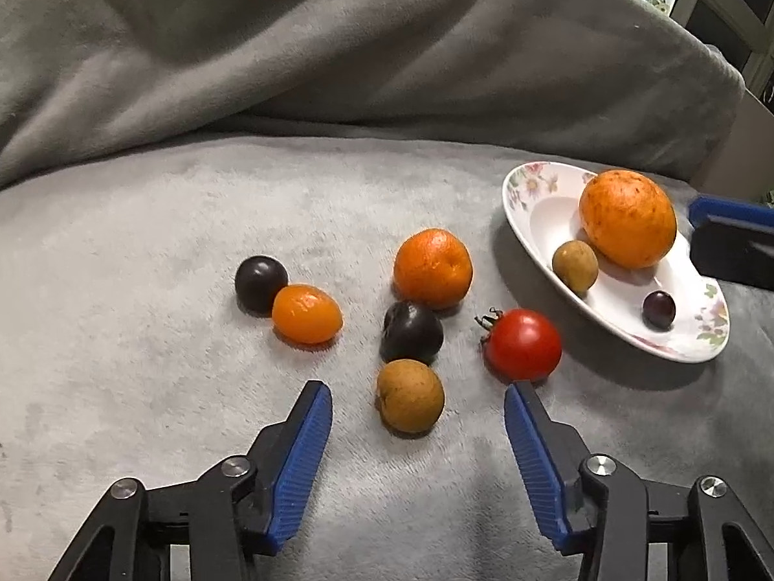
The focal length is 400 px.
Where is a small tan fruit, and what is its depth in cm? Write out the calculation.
Pixel: (410, 395)
Endpoints: (410, 359), (410, 433)
Apparent size = 433 − 359 = 74 px
Real size ≈ 2.7 cm
Depth = focal length × real size ÷ apparent size = 400 × 2.7 ÷ 74 = 14.6 cm
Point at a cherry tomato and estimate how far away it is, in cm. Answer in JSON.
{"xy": [521, 342], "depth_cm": 16.1}
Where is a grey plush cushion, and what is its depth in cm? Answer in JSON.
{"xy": [83, 346], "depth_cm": 12.3}
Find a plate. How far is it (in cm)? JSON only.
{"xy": [540, 193], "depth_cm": 25.9}
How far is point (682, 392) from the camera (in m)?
0.188
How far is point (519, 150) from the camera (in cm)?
34.6
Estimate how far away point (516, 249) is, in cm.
24.0
